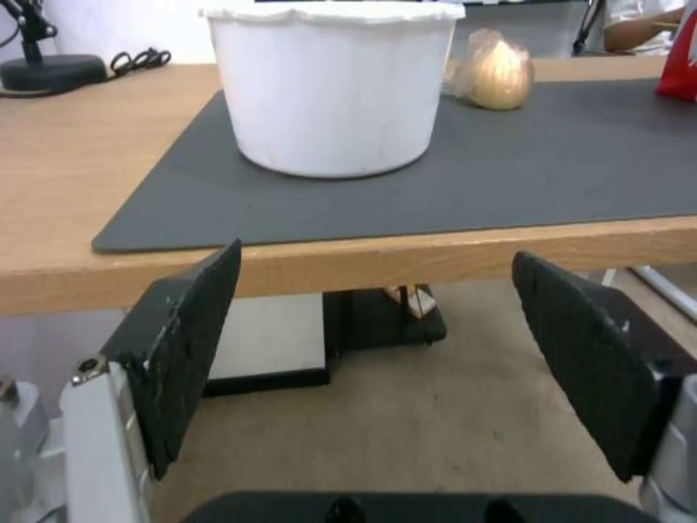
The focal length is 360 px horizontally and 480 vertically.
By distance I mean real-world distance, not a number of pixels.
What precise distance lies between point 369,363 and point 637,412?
3.915 ft

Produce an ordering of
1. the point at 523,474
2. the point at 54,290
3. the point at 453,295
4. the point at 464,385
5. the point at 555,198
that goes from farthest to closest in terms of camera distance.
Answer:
1. the point at 453,295
2. the point at 464,385
3. the point at 523,474
4. the point at 555,198
5. the point at 54,290

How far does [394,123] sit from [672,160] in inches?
11.76

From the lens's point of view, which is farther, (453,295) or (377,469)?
(453,295)

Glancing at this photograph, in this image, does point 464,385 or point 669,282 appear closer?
point 464,385

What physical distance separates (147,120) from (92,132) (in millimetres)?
61

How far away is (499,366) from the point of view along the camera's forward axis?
4.056 ft

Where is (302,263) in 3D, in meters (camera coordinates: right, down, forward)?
(-0.032, 0.000, 0.247)

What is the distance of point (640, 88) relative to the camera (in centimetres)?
59.1

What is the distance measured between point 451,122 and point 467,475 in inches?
31.88

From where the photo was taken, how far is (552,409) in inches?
44.04

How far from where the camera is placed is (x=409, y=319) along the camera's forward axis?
1309mm

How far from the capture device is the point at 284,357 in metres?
1.135

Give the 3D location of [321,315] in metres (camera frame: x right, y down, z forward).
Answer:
(-0.081, 0.121, 1.086)

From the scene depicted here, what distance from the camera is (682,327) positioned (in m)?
1.420

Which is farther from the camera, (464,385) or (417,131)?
(464,385)

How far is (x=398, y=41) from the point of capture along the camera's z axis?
25.8 centimetres

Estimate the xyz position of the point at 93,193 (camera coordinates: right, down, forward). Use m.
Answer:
(-0.217, -0.044, 0.298)

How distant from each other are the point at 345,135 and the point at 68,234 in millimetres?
212

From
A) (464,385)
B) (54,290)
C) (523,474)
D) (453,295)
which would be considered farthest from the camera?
(453,295)

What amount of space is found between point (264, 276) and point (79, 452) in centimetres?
18.5

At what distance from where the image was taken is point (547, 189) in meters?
0.305

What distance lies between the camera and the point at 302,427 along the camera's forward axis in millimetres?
1072
